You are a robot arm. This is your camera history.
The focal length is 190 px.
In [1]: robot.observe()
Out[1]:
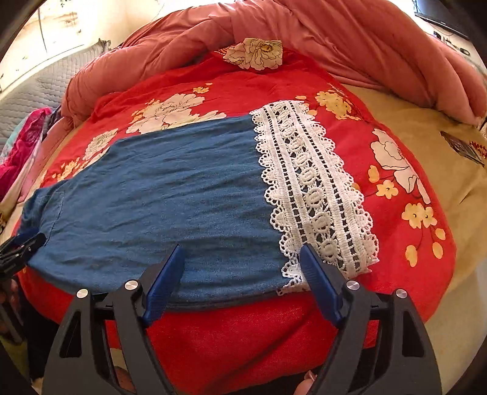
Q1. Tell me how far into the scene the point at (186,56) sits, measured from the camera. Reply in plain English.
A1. The estimated depth of the point at (186,56) from the camera is 43.7 centimeters.

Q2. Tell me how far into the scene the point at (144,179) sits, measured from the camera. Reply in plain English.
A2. The camera sees the point at (144,179) at a depth of 17.9 centimeters.

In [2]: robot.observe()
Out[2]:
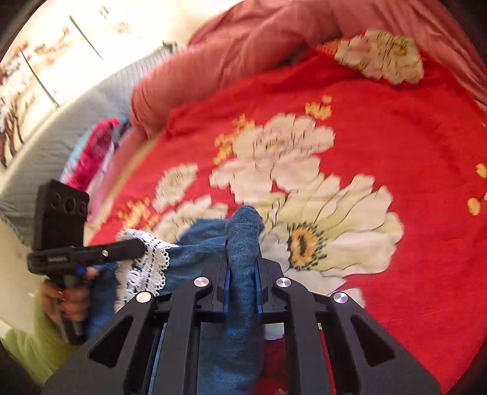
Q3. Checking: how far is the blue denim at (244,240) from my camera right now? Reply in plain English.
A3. The distance from the camera to the blue denim at (244,240) is 11.6 centimeters.

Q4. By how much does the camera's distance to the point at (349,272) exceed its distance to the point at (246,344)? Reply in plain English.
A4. The range offset of the point at (349,272) beyond the point at (246,344) is 2.6 centimeters.

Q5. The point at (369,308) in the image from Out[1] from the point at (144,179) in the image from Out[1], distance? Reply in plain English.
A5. The segment joining the point at (369,308) in the image from Out[1] and the point at (144,179) in the image from Out[1] has a length of 21.0 centimeters.

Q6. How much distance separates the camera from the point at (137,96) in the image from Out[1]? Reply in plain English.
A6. The point at (137,96) in the image from Out[1] sits 45.8 centimeters from the camera.

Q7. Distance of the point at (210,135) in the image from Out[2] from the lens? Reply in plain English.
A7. The point at (210,135) in the image from Out[2] is at a depth of 38.7 centimeters.

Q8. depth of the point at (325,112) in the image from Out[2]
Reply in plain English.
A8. The point at (325,112) in the image from Out[2] appears at a camera distance of 23.4 centimeters.

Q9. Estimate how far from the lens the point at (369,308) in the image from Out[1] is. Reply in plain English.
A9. Looking through the camera, the point at (369,308) in the image from Out[1] is about 5.2 centimeters away.

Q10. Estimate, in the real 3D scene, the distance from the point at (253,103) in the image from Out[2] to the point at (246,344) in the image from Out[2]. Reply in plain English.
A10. The vector from the point at (253,103) in the image from Out[2] to the point at (246,344) in the image from Out[2] has a length of 40.3 centimeters.

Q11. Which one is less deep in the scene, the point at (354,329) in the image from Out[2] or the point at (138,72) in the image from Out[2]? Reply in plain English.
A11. When the point at (354,329) in the image from Out[2] and the point at (138,72) in the image from Out[2] are compared by distance to the camera, the closer is the point at (354,329) in the image from Out[2].

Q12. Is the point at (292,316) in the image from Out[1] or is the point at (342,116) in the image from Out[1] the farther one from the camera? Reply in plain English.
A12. Of the point at (292,316) in the image from Out[1] and the point at (342,116) in the image from Out[1], the camera is farther from the point at (342,116) in the image from Out[1].

